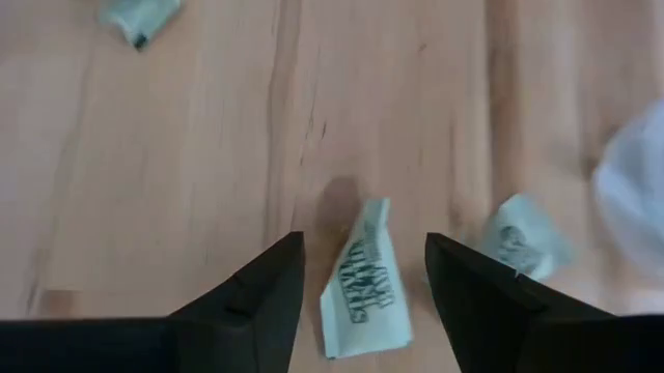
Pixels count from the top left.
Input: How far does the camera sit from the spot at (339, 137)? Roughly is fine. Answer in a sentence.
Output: I'd estimate 6 inches.
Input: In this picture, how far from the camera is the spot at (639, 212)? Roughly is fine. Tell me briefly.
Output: Around 6 inches.
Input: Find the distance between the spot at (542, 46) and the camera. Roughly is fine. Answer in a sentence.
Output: The camera is 6 inches from the spot at (542, 46).
